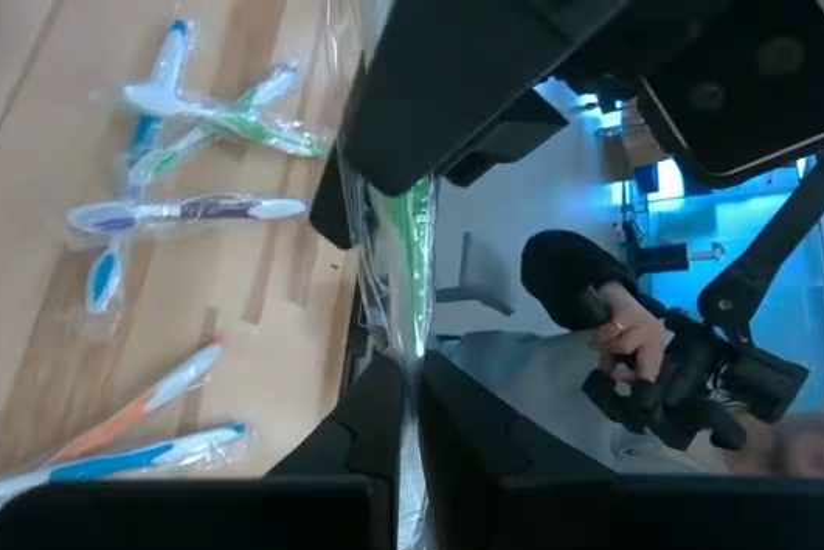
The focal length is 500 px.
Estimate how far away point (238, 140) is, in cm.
33.8
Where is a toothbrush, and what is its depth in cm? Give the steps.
Pixel: (183, 378)
Edge pixels: (67, 461), (224, 347)
Size in the image = sqrt((224 - 67)**2 + (461 - 347)**2) = 194 px
Real size ~ 10.2 cm
Distance = focal length * real size / size in the image = 500 * 10.2 / 194 = 26.3 cm
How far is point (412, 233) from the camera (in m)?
0.099
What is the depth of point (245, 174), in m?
0.342
